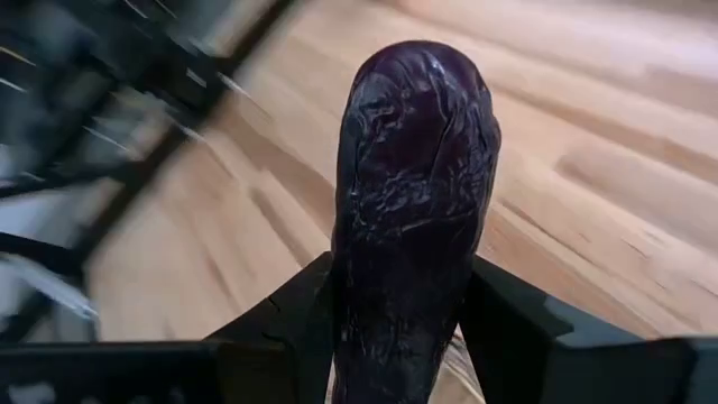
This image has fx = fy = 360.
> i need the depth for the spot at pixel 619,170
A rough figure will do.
277 millimeters
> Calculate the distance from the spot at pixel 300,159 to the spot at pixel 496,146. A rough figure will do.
400 millimeters
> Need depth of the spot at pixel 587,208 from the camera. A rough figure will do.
278 millimeters
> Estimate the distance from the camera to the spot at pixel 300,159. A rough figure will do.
460 millimeters
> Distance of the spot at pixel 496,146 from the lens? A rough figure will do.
78 millimeters
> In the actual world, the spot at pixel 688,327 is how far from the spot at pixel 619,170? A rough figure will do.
115 millimeters
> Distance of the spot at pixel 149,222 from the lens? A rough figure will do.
586 millimeters
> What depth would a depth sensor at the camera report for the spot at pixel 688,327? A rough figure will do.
225 millimeters
